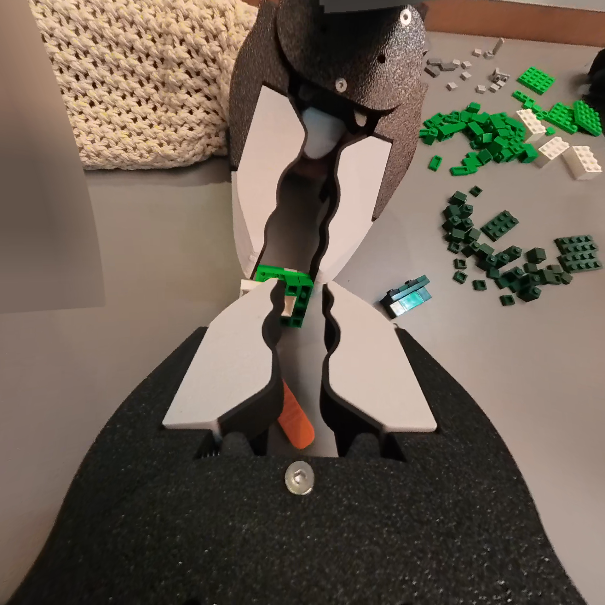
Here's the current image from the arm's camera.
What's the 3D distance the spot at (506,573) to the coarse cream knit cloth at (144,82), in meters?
0.276 meters

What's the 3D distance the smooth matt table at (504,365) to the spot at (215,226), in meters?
0.234 meters

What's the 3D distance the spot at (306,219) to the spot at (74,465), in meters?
0.213 meters

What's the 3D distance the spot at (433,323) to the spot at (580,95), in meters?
0.352 meters

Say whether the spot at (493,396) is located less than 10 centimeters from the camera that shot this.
No

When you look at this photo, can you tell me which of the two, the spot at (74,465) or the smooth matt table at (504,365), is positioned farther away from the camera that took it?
The smooth matt table at (504,365)

